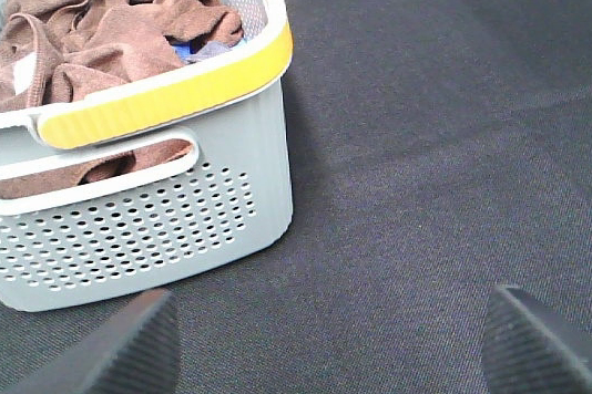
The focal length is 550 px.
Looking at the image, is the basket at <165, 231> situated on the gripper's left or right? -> left
